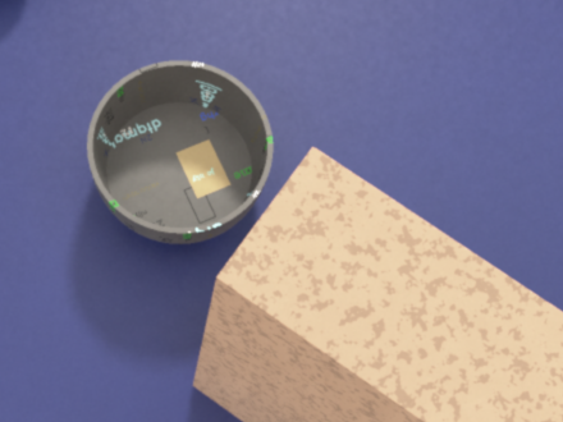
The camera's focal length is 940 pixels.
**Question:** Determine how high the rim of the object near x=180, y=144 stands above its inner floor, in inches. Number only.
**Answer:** 1

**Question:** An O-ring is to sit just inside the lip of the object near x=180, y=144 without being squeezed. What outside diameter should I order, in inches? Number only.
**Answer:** 3

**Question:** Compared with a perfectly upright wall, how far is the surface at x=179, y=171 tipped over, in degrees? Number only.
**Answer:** 90

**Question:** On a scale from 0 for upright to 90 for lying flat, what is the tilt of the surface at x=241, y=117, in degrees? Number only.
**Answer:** 12

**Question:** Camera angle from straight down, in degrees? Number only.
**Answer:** 20

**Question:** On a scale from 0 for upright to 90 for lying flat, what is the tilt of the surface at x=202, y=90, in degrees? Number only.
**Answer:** 10

